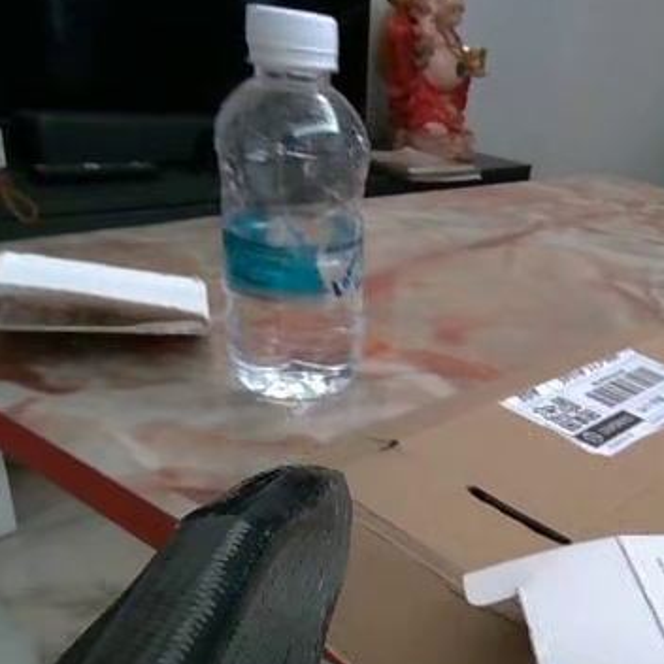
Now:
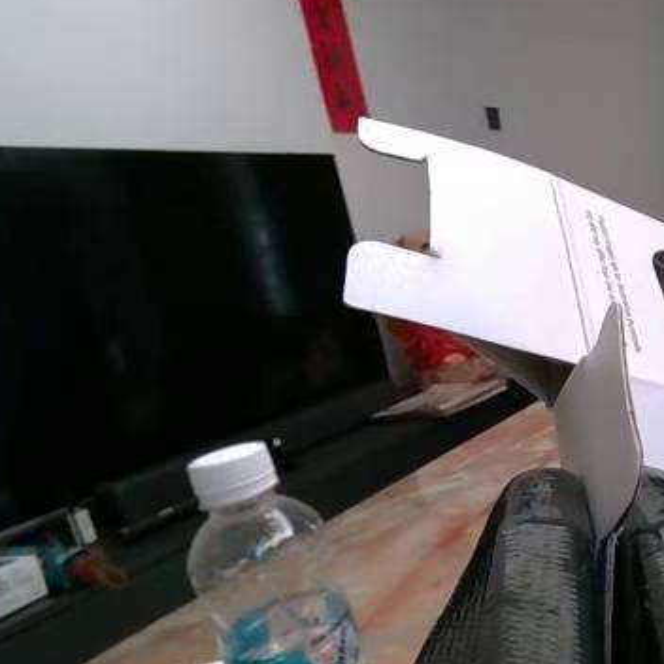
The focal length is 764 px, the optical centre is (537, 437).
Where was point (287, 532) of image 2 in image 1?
[333, 127]
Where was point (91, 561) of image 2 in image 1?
[1, 181]
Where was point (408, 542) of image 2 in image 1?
[387, 246]
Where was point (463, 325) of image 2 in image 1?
moved
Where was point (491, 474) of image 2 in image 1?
[481, 223]
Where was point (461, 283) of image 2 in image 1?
moved
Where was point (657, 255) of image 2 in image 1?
moved
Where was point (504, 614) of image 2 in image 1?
on the gripper
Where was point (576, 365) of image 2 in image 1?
moved
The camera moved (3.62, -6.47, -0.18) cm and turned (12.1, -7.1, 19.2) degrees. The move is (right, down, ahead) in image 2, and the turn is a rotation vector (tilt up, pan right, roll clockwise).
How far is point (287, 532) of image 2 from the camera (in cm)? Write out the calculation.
Match in image 1: (333, 127)
Lens distortion: small
With the camera's turn undone = (333, 127) rotated by (-12.1, 7.1, -19.2) degrees = (381, 367)
Parallax in y = 367 - 532 = -165 px
Pixels from centre = 367 - 437 = -70 px
Depth = (focal length * move down - pixels from centre * move ahead) / parallax = (764 * (-6.47) - (-70) * (-0.18)) / (-165) = (-4943.08 - 12.6) / (-165) = -4955.68 / (-165) = 30.0 cm
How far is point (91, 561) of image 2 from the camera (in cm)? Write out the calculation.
Match in image 1: (1, 181)
Lens distortion: too large to triangulate
Estimated depth ~ 103.0 cm
